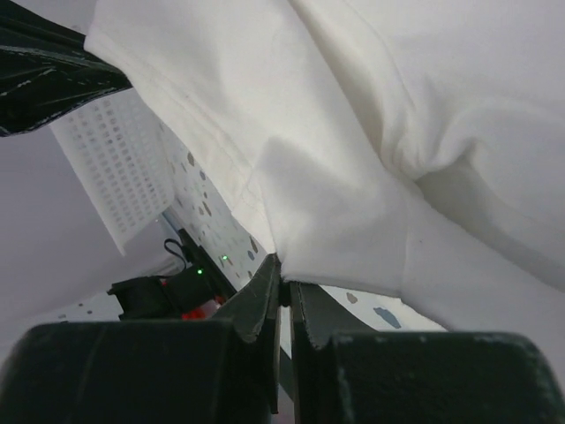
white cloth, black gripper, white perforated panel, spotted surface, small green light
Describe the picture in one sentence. A black gripper pinches a rumpled white cloth above a pale spotted surface, with another black device and a white perforated panel on the left.
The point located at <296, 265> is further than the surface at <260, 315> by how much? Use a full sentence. Taking the surface at <260, 315> as the reference, the point located at <296, 265> is farther away by 4.1 cm.
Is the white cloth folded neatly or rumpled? rumpled
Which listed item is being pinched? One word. cloth
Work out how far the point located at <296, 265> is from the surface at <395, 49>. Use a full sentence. Measured in 3D, the distance from the point located at <296, 265> to the surface at <395, 49> is 8.0 cm.
